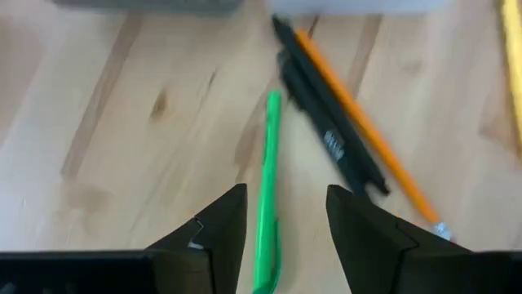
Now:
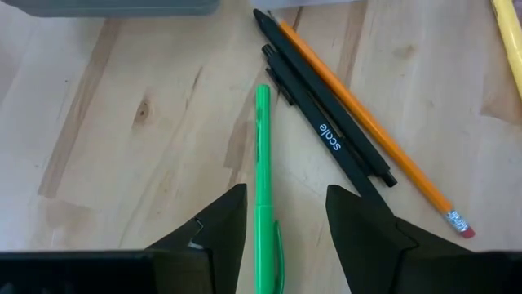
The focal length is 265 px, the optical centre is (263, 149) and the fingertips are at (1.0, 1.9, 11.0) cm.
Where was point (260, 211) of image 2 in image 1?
[263, 210]
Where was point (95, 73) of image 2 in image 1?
[115, 66]
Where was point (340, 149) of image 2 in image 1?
[342, 156]
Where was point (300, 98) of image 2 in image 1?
[309, 105]
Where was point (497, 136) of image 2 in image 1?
[491, 157]
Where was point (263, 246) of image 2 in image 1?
[263, 241]
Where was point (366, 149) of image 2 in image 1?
[365, 159]
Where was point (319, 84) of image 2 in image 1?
[327, 94]
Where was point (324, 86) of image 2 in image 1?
[332, 96]
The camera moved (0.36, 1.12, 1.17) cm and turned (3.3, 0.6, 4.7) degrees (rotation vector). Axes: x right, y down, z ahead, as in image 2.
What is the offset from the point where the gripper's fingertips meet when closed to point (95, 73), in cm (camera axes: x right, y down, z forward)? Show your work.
Same point in image 1: (115, 66)
Lens distortion: small
With the camera's turn undone = (115, 66) rotated by (-3.3, -0.6, -4.7) degrees = (108, 94)
Shift in y = 94 - 73 = 21 px
Pixels from centre = 94 - 149 = -55 px
Depth = (focal length × move down - pixels from centre × move ahead) / shift = (265 × 1.12 - (-55) × 1.17) / 21 = (296.8 - (-64.35)) / 21 = 361.15 / 21 = 17.2 cm
Right of the camera ≈ -11.1 cm
Down from the camera ≈ -5.0 cm
Offset = (right, down, depth) - fingertips = (-11.1, -5.0, 17.2) - (1.0, 1.9, 11.0) = (-12.1, -6.9, 6.2) cm
Between the fingers? no
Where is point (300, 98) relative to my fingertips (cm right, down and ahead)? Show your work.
Same point in image 1: (309, 105)
Lens distortion: small
With the camera's turn undone = (309, 105) rotated by (-3.3, -0.6, -4.7) degrees = (303, 117)
Shift in y = 117 - 98 = 19 px
Pixels from centre = 117 - 149 = -32 px
Depth = (focal length × move down - pixels from centre × move ahead) / shift = (265 × 1.12 - (-32) × 1.17) / 19 = (296.8 - (-37.44)) / 19 = 334.24 / 19 = 17.6 cm
Right of the camera = (x - centre x) × depth / focal length = (300 - 263) × 17.6 / 265 = 2.5 cm
Down from the camera = (y - centre y) × depth / focal length = (98 - 149) × 17.6 / 265 = -3.4 cm
Offset = (right, down, depth) - fingertips = (2.5, -3.4, 17.6) - (1.0, 1.9, 11.0) = (1.5, -5.3, 6.6) cm
Between the fingers? no
